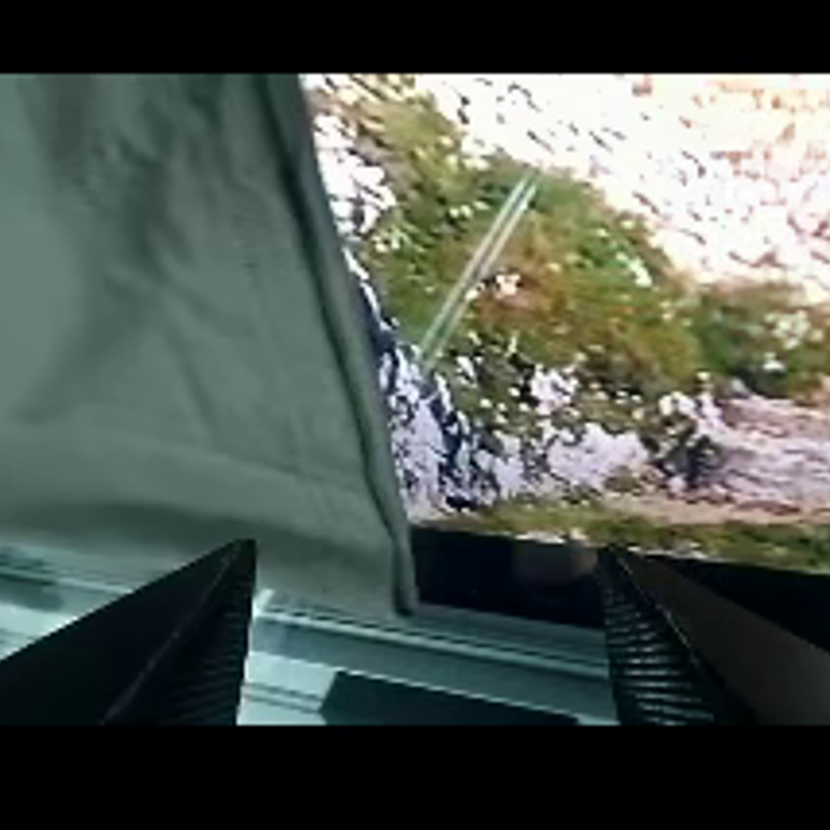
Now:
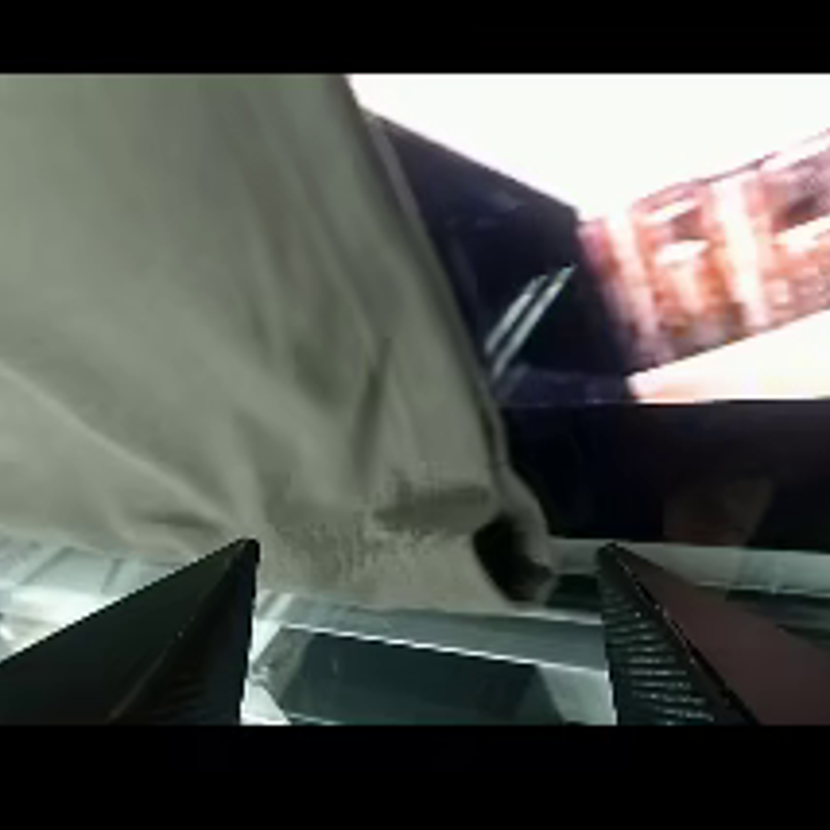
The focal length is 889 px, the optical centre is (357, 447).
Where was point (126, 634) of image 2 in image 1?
on the gripper
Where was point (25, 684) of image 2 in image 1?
on the gripper
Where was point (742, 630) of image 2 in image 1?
on the gripper
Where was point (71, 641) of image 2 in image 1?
on the gripper
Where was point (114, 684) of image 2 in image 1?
on the gripper
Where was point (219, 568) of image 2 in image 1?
on the gripper
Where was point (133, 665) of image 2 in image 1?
on the gripper
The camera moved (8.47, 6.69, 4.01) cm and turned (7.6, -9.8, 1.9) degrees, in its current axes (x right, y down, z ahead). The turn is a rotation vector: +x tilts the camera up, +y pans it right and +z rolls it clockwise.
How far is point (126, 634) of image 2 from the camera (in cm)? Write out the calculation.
Match in image 1: it moves with the camera, so can't triangulate
Estimated depth ≈ 12.7 cm
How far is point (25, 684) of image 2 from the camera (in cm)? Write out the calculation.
Match in image 1: it moves with the camera, so can't triangulate
Estimated depth ≈ 11.0 cm
